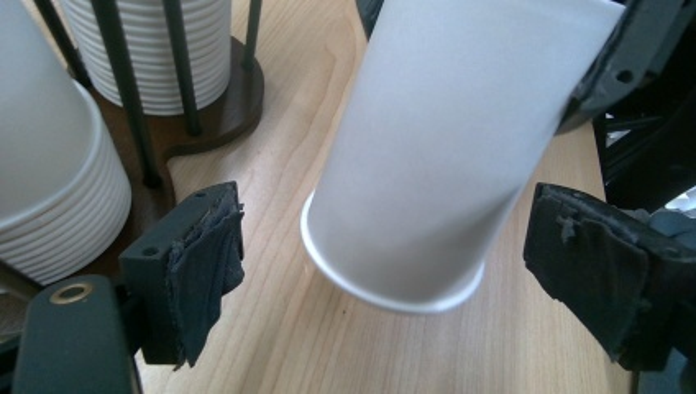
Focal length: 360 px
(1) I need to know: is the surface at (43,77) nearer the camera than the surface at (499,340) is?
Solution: Yep.
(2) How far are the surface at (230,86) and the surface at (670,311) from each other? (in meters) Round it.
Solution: 0.22 metres.
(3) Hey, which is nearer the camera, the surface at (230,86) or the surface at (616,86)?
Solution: The surface at (616,86).
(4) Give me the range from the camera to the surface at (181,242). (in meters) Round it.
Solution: 0.07 metres.
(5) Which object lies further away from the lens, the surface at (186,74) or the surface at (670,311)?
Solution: The surface at (186,74).
